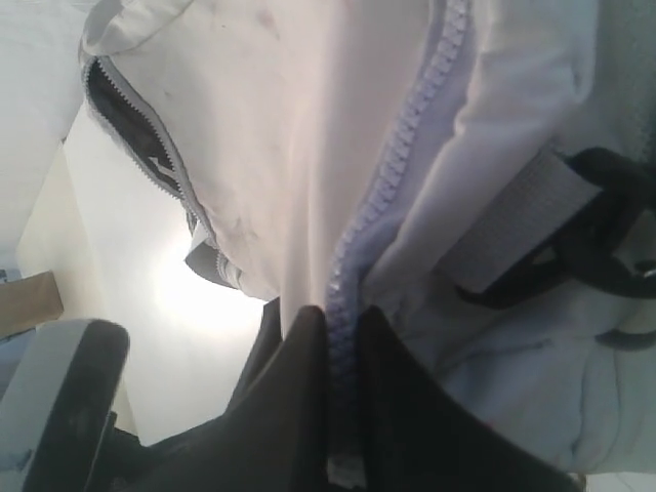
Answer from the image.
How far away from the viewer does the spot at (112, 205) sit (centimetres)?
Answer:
Looks like 88.0 centimetres.
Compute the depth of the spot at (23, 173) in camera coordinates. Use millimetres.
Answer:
Its depth is about 1296 millimetres.
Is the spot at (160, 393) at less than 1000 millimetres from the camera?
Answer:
Yep
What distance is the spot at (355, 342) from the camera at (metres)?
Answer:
It's roughly 0.100 metres from the lens.
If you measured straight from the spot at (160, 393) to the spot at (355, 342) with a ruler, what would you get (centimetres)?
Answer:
approx 83.1 centimetres
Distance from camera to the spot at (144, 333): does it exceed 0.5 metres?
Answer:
Yep
